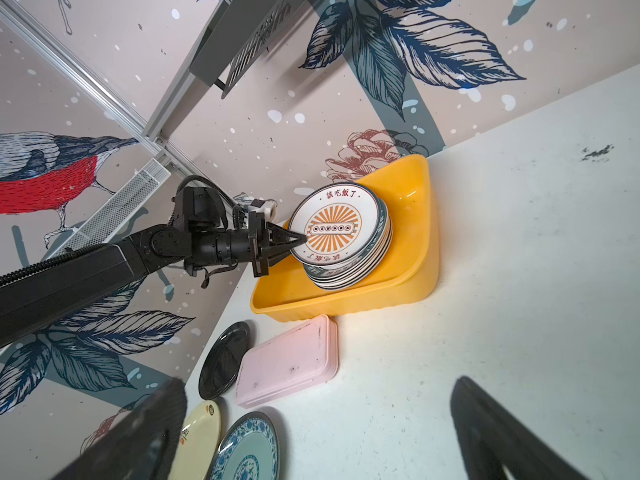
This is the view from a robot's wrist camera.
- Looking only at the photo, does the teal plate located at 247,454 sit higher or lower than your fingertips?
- lower
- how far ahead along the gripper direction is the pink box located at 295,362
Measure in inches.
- 8.5 in
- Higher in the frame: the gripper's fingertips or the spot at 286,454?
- the gripper's fingertips
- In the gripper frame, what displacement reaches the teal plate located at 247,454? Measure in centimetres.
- 10.2 cm to the left; 35.1 cm down; 15.4 cm forward
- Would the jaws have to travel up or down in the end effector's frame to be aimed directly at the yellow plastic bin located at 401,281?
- down
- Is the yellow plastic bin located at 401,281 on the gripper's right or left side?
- right
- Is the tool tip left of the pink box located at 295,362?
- nope
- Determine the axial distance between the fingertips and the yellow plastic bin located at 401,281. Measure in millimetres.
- 190 mm
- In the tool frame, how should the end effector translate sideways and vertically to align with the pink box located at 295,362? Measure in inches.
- 1.3 in to the left; 9.8 in down
